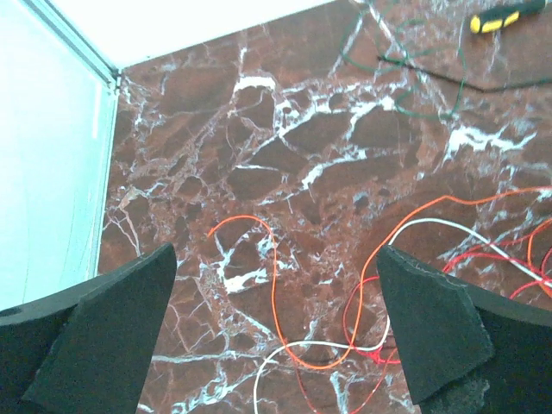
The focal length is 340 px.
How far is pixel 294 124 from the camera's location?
1.443 feet

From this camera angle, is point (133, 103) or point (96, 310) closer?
point (96, 310)

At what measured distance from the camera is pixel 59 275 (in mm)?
444

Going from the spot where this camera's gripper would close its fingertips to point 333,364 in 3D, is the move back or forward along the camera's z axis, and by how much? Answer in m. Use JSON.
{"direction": "forward", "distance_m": 0.166}

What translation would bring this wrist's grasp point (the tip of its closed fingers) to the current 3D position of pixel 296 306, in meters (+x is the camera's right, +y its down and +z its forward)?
(0.026, 0.085, 0.202)

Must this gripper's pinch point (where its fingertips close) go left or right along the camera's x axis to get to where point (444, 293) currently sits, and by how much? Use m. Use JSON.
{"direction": "right", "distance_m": 0.051}

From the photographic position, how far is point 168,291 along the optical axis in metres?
0.140

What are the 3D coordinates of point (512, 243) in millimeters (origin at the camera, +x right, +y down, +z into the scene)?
(226, 34, 320)

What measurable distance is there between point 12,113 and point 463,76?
565mm

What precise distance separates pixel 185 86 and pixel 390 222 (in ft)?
1.215

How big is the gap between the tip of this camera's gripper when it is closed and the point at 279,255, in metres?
0.231

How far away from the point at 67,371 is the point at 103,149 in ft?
1.803

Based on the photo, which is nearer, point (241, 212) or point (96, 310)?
point (96, 310)

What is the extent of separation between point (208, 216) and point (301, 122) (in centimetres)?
16.9

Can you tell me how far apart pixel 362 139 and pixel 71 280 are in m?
0.415

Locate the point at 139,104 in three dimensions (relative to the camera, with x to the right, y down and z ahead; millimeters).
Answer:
(-219, -165, 534)

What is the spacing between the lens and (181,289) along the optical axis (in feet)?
1.291

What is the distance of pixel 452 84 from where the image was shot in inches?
15.81

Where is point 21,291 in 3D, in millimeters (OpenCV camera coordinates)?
(-299, 98, 389)

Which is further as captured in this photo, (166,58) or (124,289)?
(166,58)

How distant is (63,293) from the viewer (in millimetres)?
91

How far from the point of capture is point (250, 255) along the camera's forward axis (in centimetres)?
38.7

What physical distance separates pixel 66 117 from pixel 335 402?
53.7cm

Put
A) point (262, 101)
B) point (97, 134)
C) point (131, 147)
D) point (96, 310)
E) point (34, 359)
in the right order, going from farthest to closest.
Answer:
point (97, 134)
point (131, 147)
point (262, 101)
point (96, 310)
point (34, 359)

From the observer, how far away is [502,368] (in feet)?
0.216

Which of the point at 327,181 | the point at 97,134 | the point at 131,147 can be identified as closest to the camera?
the point at 327,181

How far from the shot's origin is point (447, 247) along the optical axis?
1.097 ft
